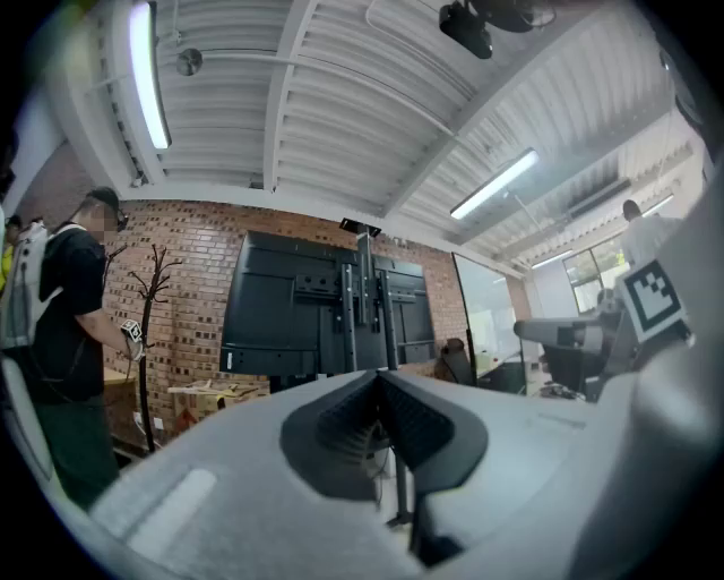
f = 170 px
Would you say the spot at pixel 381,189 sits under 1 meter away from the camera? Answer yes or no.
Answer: No
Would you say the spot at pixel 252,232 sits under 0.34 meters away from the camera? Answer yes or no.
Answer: No
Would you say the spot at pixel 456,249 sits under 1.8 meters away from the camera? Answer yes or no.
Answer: No
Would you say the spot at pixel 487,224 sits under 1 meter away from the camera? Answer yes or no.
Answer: No
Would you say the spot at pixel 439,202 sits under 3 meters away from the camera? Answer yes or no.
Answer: Yes
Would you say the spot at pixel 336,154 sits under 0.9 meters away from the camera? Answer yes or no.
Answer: No
